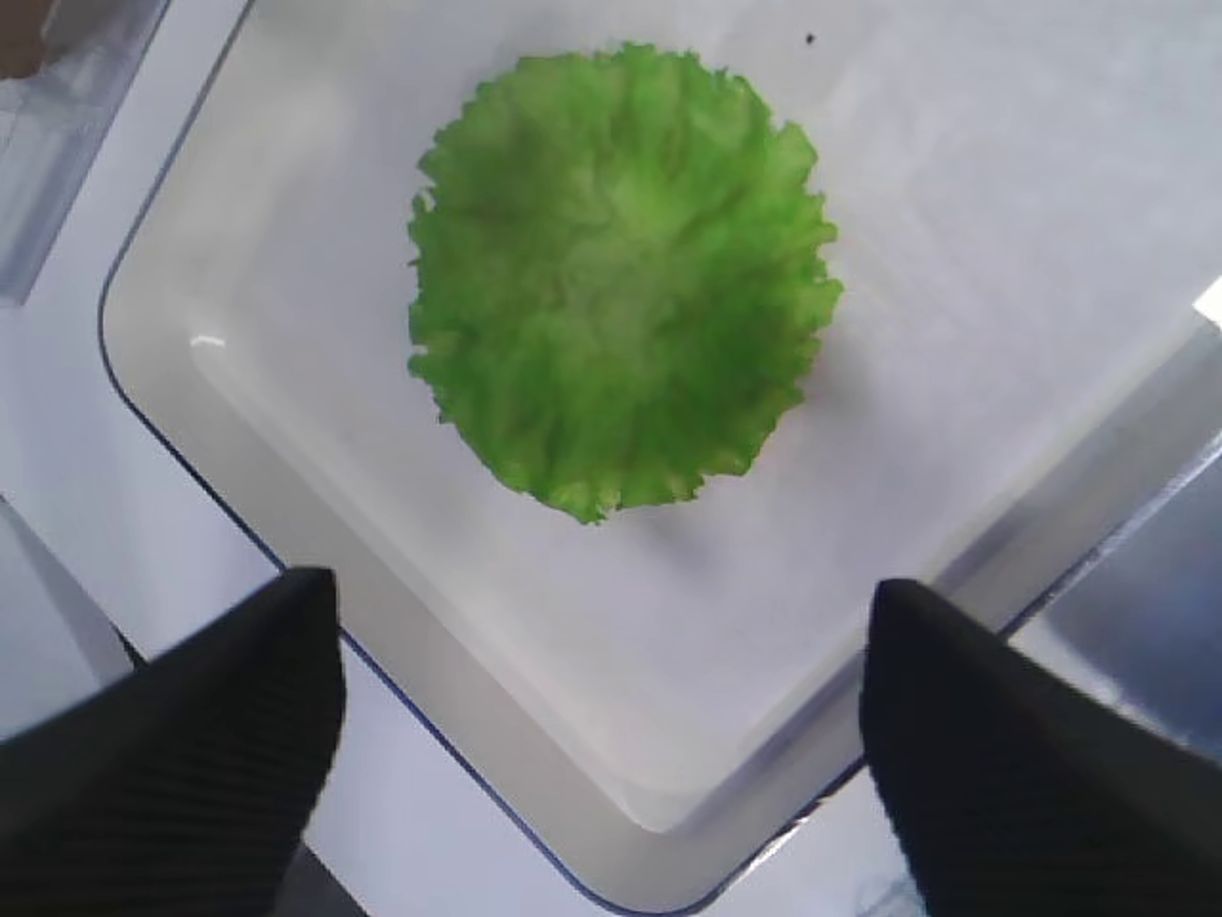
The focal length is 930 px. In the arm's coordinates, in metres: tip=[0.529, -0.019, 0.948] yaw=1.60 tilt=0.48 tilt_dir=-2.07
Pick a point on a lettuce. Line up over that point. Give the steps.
Lettuce: at (617, 230)
Where the gripper would land: (814, 466)
Gap right in the picture ≈ -0.046 m
Gap up in the picture ≈ 0.058 m
Picture right, in the arm's axes = (cos(yaw), sin(yaw)) = (cos(1.60), sin(1.60)) = (-0.029, 1.000)
Picture up, in the arm's axes = (-sin(yaw), cos(yaw)) = (-1.000, -0.029)
Move = gap right × picture right + gap up × picture up = -0.046 × (-0.029, 1.000) + 0.058 × (-1.000, -0.029) = (-0.057, -0.048) m
Target = tip + move = (0.529, -0.019) + (-0.057, -0.048) = (0.472, -0.067) m
Distance to move = √((-0.057)² + (-0.048)²) = 0.075 m
Already lined up (within 0.02 m)? 0.075 ≥ 0.02, so no
